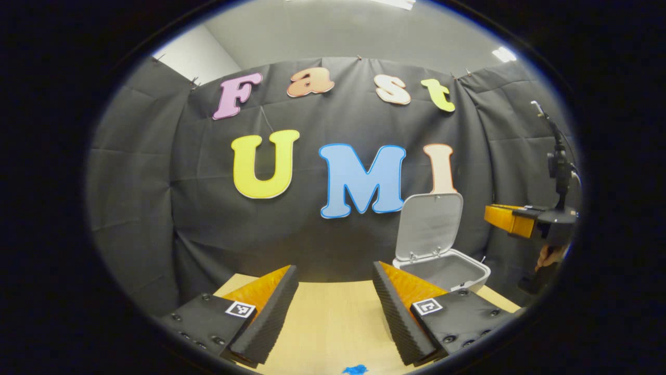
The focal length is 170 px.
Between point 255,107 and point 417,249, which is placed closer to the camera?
point 417,249

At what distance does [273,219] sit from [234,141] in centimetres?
42.2

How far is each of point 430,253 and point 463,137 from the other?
1.741 feet

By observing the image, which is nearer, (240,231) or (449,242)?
(449,242)

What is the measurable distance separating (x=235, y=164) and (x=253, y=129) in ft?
0.609

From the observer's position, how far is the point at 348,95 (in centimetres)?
61.2

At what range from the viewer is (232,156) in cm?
61.9

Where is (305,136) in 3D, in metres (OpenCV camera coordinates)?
(-0.113, -0.240, 0.627)

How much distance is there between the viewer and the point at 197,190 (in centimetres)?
60.3

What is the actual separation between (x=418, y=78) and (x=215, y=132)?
1022 mm

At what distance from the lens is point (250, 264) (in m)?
0.632

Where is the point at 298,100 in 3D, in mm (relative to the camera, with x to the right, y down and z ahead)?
(-150, -440, 615)

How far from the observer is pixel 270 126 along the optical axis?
0.619 m

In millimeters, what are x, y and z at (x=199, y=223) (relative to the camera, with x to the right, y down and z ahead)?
(-656, 185, 604)

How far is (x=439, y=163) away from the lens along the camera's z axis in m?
0.552

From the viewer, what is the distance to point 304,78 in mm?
599

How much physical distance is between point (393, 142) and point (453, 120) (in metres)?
0.311

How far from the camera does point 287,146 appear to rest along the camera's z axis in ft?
2.067

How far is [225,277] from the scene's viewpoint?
2.026 feet

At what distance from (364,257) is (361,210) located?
246 mm

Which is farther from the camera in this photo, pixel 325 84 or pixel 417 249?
pixel 325 84
